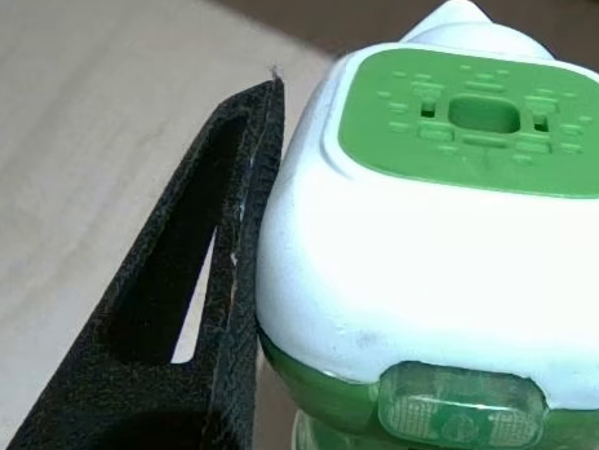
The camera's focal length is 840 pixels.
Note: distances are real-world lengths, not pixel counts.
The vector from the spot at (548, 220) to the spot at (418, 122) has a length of 0.8in.
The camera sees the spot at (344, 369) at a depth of 3.6in.
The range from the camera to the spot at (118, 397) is 3.3in.
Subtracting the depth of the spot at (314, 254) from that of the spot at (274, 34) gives 5.4in.
